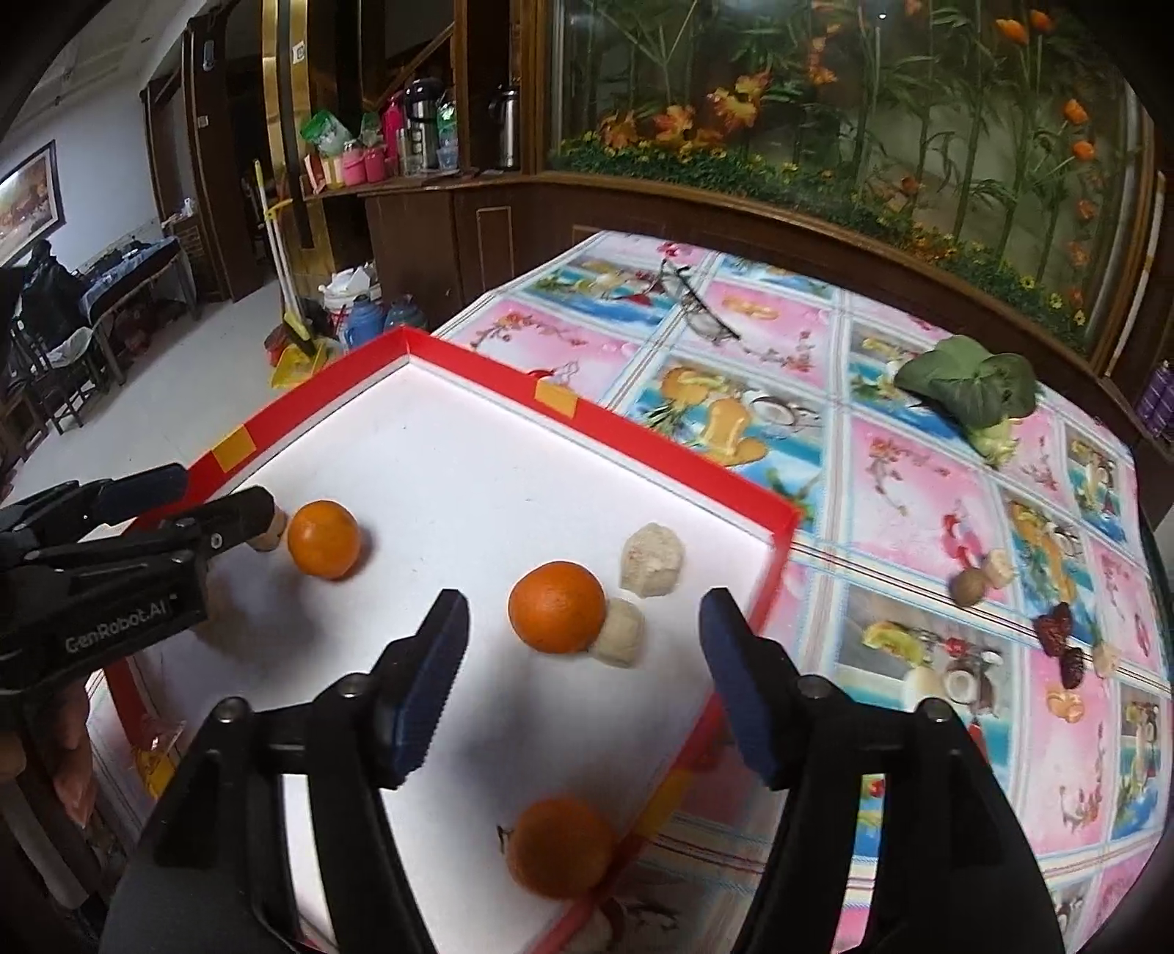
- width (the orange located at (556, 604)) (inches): 1.3
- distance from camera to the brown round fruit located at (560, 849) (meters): 0.088
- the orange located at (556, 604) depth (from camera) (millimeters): 138
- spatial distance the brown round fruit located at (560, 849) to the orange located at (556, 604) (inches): 3.0
